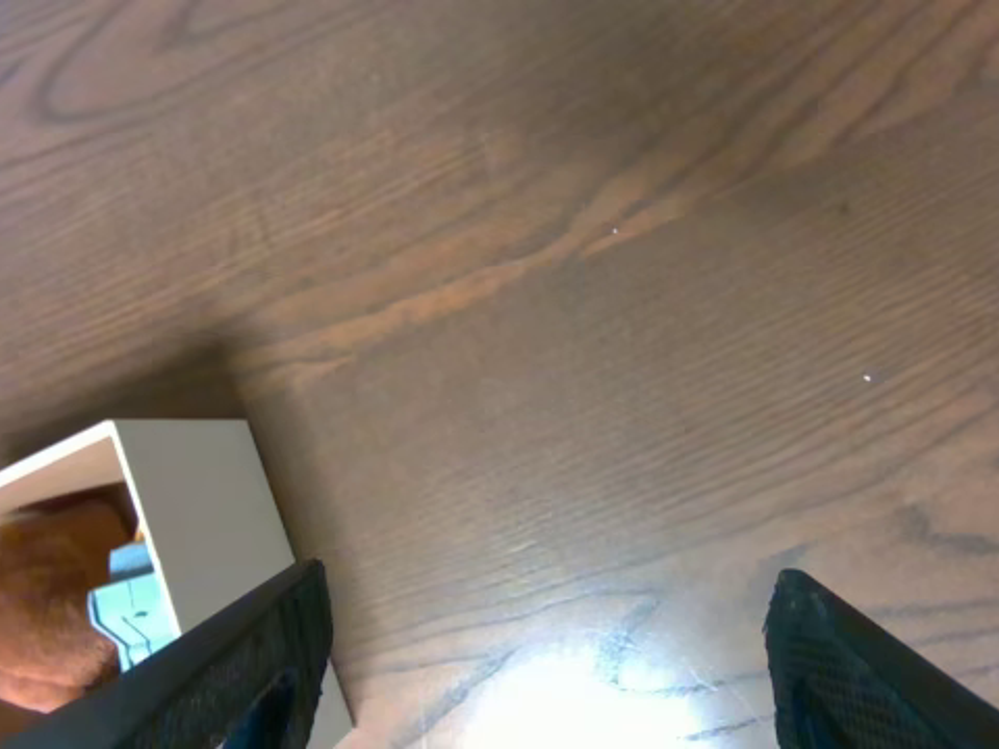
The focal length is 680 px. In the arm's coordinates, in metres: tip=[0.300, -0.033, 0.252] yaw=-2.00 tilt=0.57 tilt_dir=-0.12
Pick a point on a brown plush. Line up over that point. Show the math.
Brown plush: pixel (21, 648)
Going straight down, the gripper lands at: (641, 493)
Offset right in the picture ≈ -0.287 m
Offset up in the picture ≈ -0.074 m
Picture right, in the arm's axes = (cos(yaw), sin(yaw)) = (cos(-2.00), sin(-2.00)) = (-0.416, -0.909)
Picture up, in the arm's axes = (-sin(yaw), cos(yaw)) = (0.909, -0.416)
Move = offset right * picture right + offset up * picture up = -0.287 * (-0.416, -0.909) + (-0.074) * (0.909, -0.416) = (0.052, 0.292) m
Target = tip + move = (0.300, -0.033) + (0.052, 0.292) = (0.352, 0.259) m
Length of the move = sqrt(0.052^2 + 0.292^2) = 0.297 m
Already lined up (within 0.02 m)? 0.297 >= 0.02, so no
